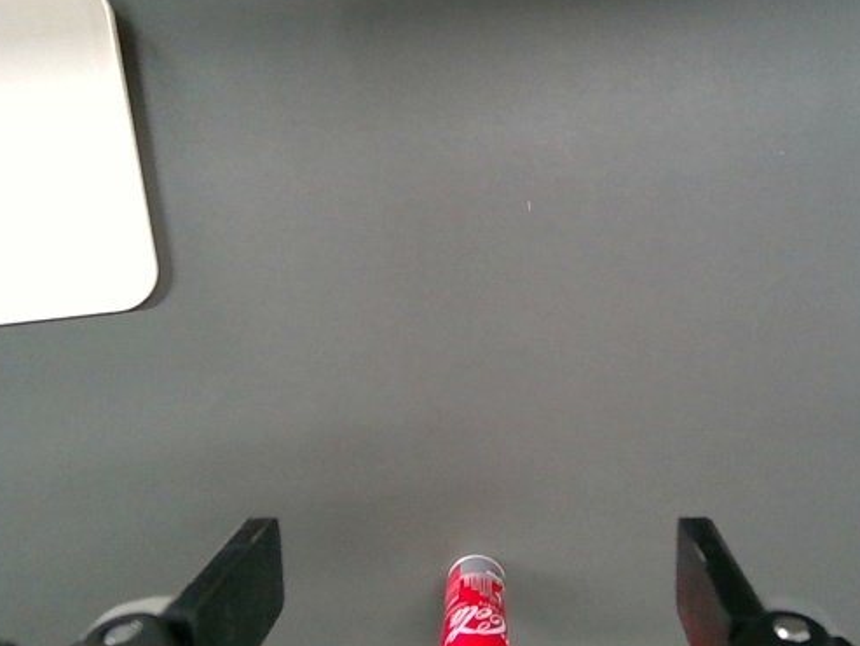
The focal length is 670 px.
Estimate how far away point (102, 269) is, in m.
0.552
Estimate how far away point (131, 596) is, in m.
0.584
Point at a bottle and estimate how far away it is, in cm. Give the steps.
Location: (473, 639)
Endpoints: (442, 636), (506, 636)
Size in the image = 506 - 442 = 64 px
Physical size ≈ 4.8 cm
Distance from the camera = focal length * physical size / size in the image = 670 * 4.8 / 64 = 50.2 cm
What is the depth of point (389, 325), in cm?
56.6
